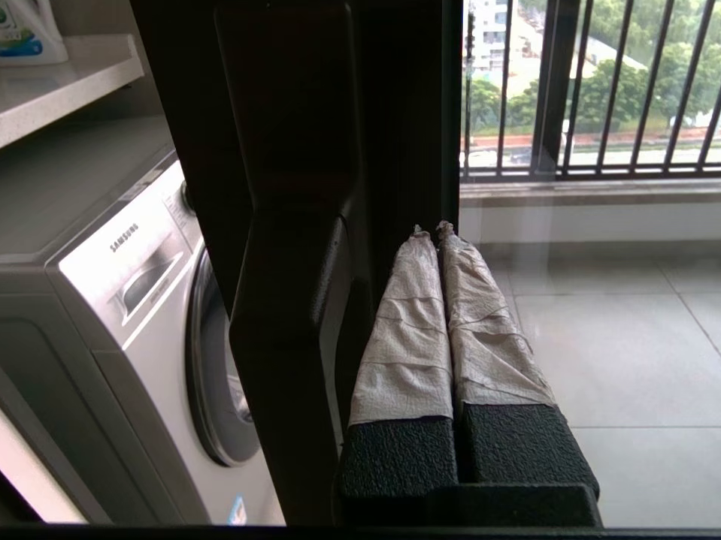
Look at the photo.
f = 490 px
Input: Estimate how far the white washing machine seen at (x=137, y=300) lies from the surface at (x=685, y=263) in the physical scene. Answer in centimetres. Digits only.
Output: 231
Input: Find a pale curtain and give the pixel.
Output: no pale curtain in this image
